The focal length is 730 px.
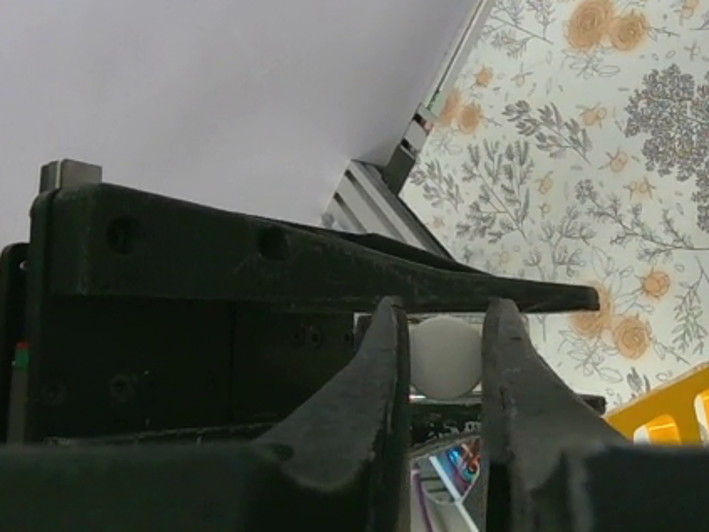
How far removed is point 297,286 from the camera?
16.7 centimetres

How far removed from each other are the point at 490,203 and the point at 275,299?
46.0 cm

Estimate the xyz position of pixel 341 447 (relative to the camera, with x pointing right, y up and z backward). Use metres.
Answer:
(-0.001, -0.019, -0.078)

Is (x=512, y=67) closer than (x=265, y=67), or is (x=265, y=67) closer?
(x=512, y=67)

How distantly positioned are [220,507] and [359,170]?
29.54 inches

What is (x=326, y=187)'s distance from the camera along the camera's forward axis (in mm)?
805

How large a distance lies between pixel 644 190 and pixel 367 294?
0.364m

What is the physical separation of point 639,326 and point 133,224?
0.393 meters

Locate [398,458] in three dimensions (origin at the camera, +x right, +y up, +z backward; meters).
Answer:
(0.006, -0.023, -0.088)

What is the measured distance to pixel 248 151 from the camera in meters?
0.743

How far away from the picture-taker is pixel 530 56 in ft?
1.910

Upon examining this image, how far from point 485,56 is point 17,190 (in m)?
0.431

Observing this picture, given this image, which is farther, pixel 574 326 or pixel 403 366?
pixel 574 326

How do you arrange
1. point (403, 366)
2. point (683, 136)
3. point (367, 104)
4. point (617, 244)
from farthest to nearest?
point (367, 104)
point (617, 244)
point (683, 136)
point (403, 366)

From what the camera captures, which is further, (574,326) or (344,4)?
(344,4)

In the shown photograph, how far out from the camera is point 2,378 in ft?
0.514

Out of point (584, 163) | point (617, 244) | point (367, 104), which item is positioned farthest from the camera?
point (367, 104)

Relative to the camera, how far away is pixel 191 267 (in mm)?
158

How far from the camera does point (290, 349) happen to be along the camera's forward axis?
19.6 cm

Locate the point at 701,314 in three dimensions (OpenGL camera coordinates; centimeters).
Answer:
(21.6, -3.1, -42.8)

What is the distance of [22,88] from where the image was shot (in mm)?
628

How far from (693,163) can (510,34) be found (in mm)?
228

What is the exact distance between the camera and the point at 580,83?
53.3 cm
